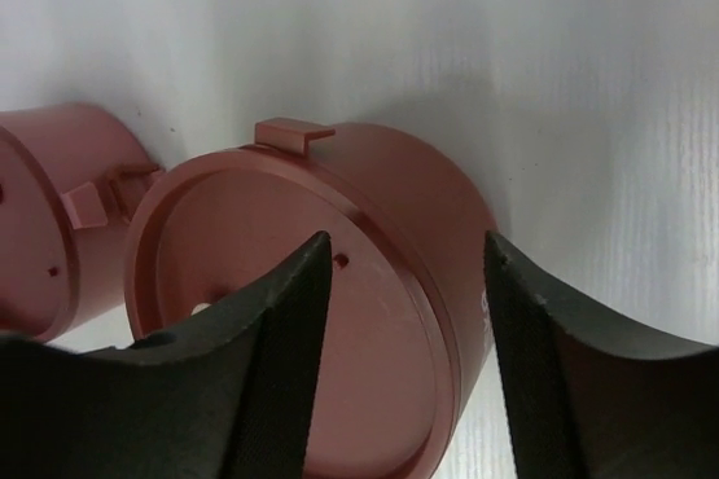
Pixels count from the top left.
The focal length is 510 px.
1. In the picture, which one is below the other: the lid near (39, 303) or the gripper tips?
In the picture, the lid near (39, 303) is below the gripper tips.
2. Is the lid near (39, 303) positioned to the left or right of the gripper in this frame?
Left!
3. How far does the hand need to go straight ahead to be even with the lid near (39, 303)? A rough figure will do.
0.06 m more.
